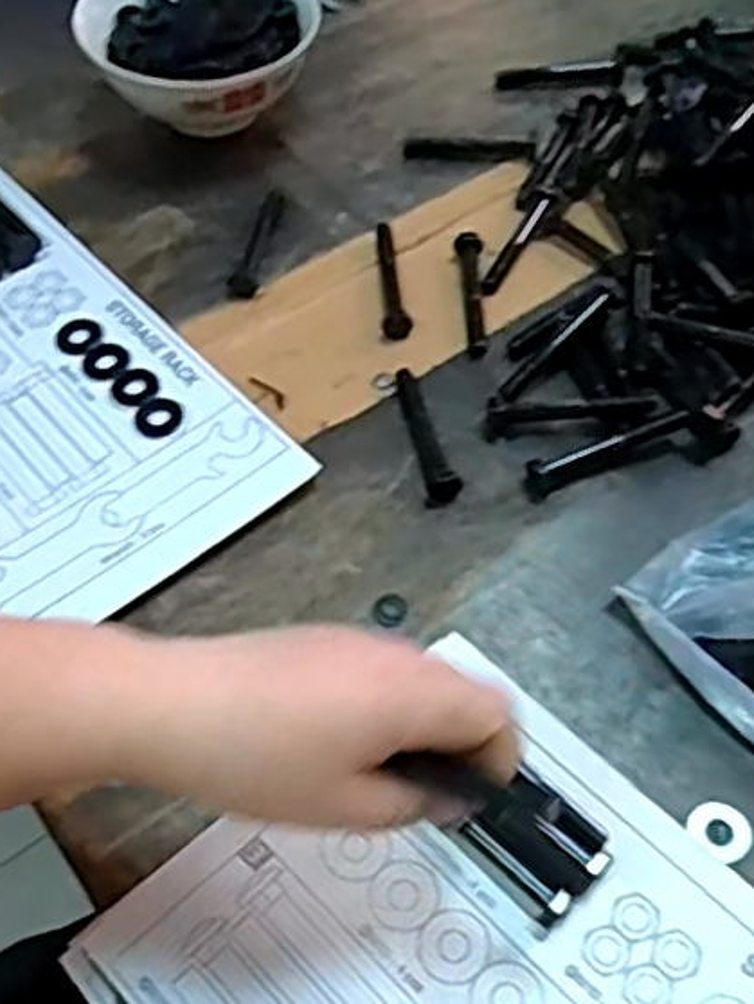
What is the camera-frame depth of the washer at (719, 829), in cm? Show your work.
Edge pixels: (695, 807), (748, 854)
True size across the line of sight ≈ 2.8 cm
Apparent size = √((748 − 695)² + (854 − 807)²) = 71 px
Focal length ≈ 1030 px
Depth = focal length × true size / apparent size = 1030 × 2.8 / 71 = 40.6 cm
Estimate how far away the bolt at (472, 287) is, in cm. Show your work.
Edge pixels: (467, 231), (473, 359)
True size across the line of sight ≈ 6.8 cm
Apparent size = √((473 − 467)² + (359 − 231)²) = 128 px
Depth = focal length × true size / apparent size = 1030 × 6.8 / 128 = 54.7 cm
